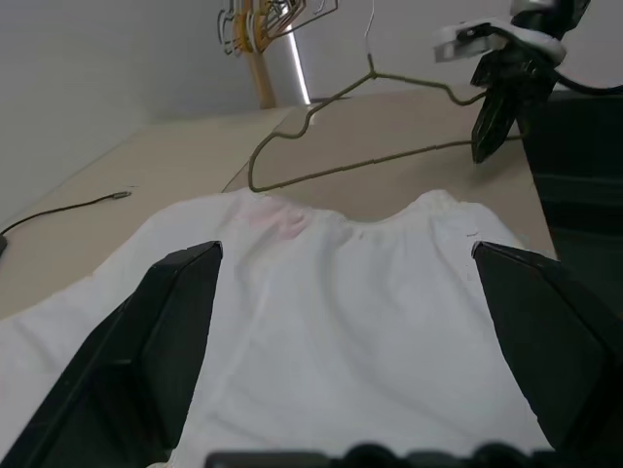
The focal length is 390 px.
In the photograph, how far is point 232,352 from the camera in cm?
26.6

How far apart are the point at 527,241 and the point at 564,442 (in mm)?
275

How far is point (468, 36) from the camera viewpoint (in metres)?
0.33

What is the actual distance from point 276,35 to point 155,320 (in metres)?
0.73

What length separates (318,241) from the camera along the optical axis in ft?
1.11

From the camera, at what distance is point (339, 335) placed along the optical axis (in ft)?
0.85

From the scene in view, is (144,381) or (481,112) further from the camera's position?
(481,112)

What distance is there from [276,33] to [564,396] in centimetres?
75.1

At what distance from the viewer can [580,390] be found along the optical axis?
65 mm

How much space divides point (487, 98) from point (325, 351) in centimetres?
28.3

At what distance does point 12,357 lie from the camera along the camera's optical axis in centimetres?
33.4

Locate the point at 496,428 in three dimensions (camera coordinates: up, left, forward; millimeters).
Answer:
(-101, -96, 194)

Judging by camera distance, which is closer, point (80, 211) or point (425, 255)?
point (425, 255)

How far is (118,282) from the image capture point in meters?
0.37

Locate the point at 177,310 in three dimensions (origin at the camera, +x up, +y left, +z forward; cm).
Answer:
(-1.5, 2.5, 7.2)

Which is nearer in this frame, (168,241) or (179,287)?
(179,287)

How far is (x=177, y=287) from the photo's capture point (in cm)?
7.4

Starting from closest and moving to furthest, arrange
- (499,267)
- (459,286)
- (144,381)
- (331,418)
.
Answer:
(144,381) < (499,267) < (331,418) < (459,286)

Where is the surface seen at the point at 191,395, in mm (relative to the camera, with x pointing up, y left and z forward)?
(-34, 25, 79)

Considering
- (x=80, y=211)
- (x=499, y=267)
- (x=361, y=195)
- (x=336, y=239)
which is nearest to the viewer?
(x=499, y=267)

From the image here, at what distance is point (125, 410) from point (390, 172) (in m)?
0.42

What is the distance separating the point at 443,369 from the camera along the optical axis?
229 mm

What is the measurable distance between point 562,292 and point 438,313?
20.0 cm
